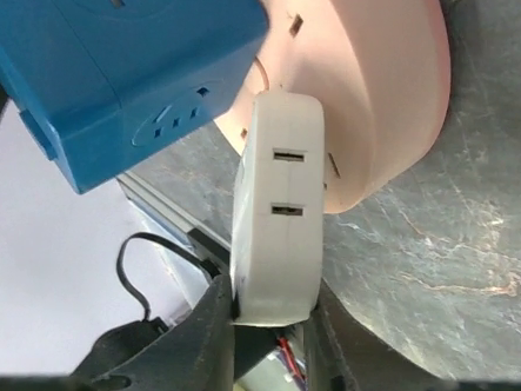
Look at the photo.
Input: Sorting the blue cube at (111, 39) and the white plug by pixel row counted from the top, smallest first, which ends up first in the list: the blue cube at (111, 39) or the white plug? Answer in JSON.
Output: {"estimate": "the blue cube"}
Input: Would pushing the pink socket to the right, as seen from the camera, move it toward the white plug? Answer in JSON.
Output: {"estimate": "no"}
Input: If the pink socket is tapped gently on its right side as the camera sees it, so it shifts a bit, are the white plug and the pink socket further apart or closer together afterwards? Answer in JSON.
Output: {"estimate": "closer together"}
